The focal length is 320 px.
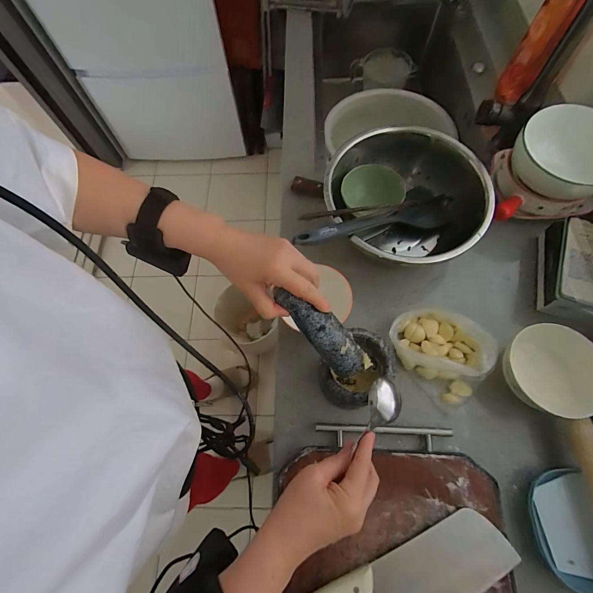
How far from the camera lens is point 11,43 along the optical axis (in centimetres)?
110.8

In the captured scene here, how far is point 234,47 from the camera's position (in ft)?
4.555

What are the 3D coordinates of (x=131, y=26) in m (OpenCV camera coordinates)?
(-0.606, -0.991, 1.170)

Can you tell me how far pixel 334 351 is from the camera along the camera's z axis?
0.371 m

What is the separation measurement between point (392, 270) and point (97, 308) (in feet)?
1.546

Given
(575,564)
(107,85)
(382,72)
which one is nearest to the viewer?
(575,564)

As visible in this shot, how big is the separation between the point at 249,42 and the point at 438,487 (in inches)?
66.28

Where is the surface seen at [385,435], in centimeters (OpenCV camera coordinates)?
(13.4, 20.8, 47.8)

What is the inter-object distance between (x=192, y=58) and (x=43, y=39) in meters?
0.505

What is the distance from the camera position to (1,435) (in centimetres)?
17.3

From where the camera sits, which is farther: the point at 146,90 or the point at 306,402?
the point at 146,90

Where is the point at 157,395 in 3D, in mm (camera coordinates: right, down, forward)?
(-138, 98, 317)

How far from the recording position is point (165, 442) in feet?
0.907

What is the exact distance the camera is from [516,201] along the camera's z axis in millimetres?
568

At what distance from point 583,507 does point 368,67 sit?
4.008ft

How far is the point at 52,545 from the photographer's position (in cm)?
17.3

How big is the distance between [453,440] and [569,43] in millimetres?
671

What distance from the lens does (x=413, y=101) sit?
0.886 meters

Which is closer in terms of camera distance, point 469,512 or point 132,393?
point 132,393

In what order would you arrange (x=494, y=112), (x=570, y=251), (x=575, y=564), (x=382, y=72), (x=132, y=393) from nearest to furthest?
(x=132, y=393) < (x=575, y=564) < (x=570, y=251) < (x=494, y=112) < (x=382, y=72)

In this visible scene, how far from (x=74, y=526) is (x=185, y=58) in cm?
151.2

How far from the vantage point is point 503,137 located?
26.80 inches
